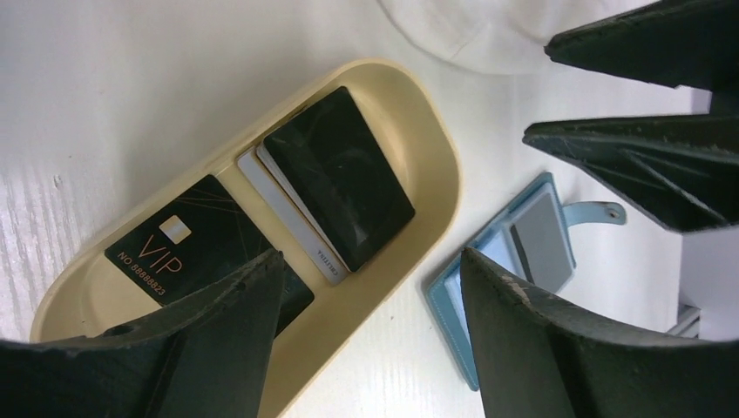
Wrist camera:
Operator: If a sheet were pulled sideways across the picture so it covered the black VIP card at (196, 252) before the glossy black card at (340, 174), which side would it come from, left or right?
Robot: Left
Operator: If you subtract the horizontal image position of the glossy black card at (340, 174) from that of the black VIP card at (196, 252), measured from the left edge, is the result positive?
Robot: No
